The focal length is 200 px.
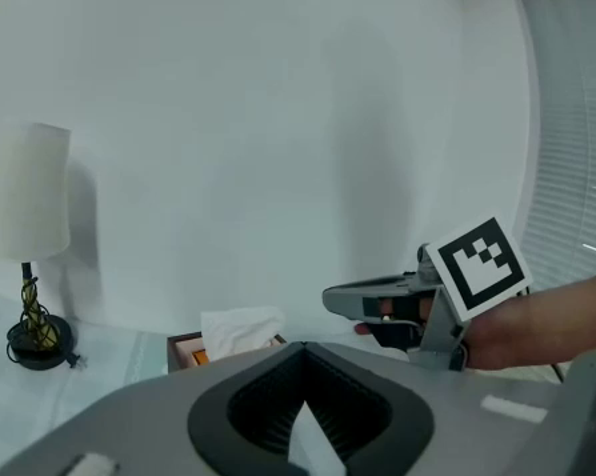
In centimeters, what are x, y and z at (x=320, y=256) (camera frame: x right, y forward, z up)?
(5.6, 49.7, -4.7)

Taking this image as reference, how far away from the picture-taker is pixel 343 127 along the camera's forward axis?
1.405ft

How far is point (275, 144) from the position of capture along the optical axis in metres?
0.386

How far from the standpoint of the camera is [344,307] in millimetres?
192

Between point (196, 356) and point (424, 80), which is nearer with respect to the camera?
point (196, 356)

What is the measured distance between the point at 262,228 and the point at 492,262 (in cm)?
38.3

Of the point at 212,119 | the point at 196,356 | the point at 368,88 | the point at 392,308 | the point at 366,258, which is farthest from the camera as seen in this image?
the point at 366,258

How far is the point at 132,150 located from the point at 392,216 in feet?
2.093

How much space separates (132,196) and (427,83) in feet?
2.727

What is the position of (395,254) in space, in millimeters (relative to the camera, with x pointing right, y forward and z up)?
(312, 602, -50)

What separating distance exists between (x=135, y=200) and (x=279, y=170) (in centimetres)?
28.3

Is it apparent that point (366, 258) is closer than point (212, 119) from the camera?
No

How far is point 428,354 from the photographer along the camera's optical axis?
5.39 inches

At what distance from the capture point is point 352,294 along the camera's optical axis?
0.186 meters

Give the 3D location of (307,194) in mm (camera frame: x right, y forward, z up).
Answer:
(20, 441, 98)

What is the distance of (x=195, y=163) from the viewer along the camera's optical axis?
0.341 metres

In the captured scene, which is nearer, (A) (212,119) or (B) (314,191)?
(A) (212,119)

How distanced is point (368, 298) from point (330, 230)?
0.322 meters

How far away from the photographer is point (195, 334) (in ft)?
1.000

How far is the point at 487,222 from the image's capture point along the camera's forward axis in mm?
115

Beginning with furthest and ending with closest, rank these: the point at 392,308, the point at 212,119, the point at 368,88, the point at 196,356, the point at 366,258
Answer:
1. the point at 366,258
2. the point at 368,88
3. the point at 212,119
4. the point at 196,356
5. the point at 392,308

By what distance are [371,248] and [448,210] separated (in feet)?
0.999

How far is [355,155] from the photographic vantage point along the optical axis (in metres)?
0.459
